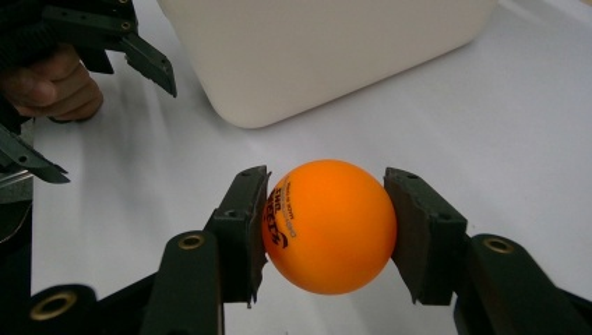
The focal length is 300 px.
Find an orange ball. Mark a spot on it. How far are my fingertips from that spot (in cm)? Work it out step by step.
Where the fingertips would meet: at (319, 185), depth ≈ 11.2 cm
Orange ball: at (330, 219), depth ≈ 7.2 cm
Forward = object depth - fingertip depth = 7.2 - 11.2 = -4.0 cm
Right of the fingertips ≈ -0.1 cm
Down from the fingertips ≈ 0.6 cm
Straight-line distance = sqrt(forward^2 + right^2 + down^2) = sqrt((-4.0)^2 + (-0.1)^2 + 0.6^2) = 4.0 cm
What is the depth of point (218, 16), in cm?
15.0
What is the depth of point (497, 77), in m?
0.247
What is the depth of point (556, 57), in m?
0.252
